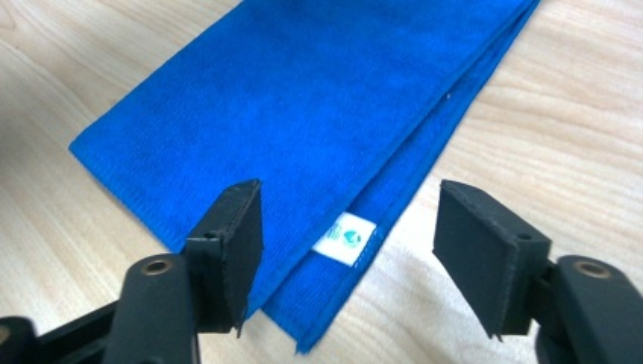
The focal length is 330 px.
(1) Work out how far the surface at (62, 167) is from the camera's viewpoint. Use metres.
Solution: 0.189
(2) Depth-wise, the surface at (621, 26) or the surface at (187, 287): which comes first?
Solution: surface at (187, 287)
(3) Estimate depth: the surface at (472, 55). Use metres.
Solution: 0.175
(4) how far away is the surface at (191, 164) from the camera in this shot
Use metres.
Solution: 0.169
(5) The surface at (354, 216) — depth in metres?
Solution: 0.147
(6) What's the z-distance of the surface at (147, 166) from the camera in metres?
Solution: 0.172
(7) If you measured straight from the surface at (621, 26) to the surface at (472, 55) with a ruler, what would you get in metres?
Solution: 0.081
